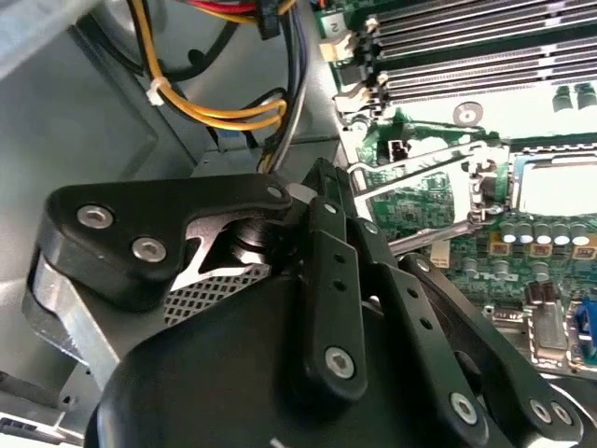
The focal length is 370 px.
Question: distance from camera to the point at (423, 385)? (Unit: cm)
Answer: 7

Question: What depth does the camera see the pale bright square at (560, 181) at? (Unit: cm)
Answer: 15

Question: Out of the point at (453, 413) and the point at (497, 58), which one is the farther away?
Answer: point at (497, 58)

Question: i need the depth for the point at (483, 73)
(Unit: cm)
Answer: 12

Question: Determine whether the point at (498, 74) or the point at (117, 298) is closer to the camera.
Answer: point at (117, 298)

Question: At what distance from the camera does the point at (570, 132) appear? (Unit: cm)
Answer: 14

